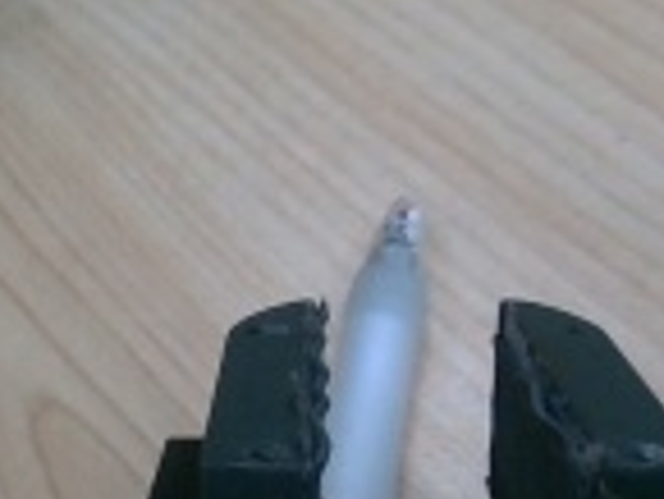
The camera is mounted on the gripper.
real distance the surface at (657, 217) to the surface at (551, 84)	3.4 centimeters
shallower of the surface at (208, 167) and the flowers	not found
